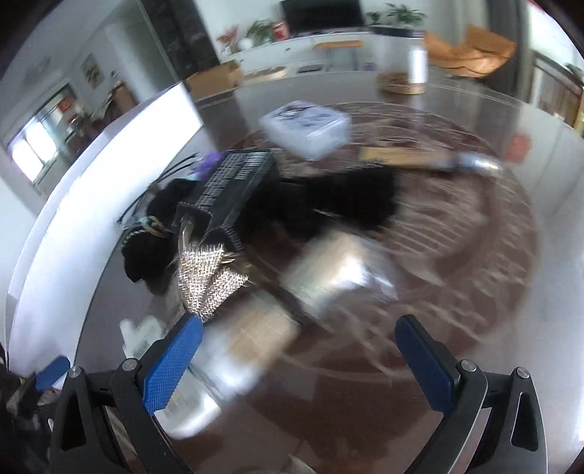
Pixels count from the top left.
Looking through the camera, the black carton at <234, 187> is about 17 cm away.
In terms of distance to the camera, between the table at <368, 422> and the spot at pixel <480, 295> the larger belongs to the spot at pixel <480, 295>.
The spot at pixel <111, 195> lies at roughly 22 cm from the camera.
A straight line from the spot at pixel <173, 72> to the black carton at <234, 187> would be 381 cm long.
